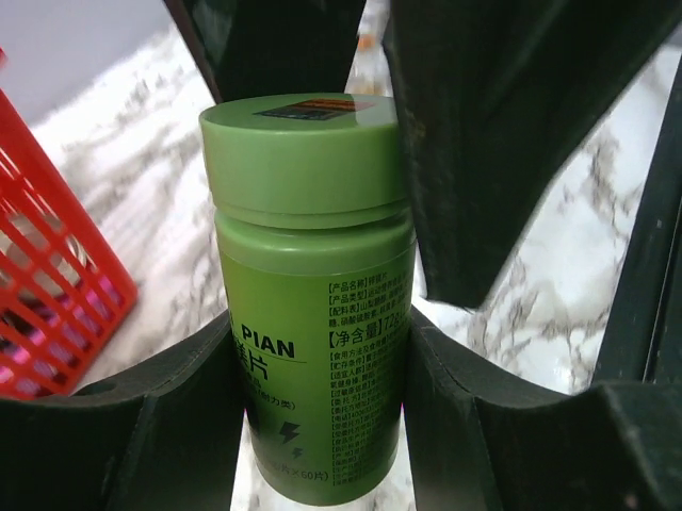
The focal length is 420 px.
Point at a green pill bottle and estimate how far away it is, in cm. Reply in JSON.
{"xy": [313, 220], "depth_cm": 8.0}
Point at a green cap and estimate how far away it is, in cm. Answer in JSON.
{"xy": [296, 160], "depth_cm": 7.4}
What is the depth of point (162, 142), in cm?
50.8
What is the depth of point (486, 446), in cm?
5.7
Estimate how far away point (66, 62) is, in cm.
56.8
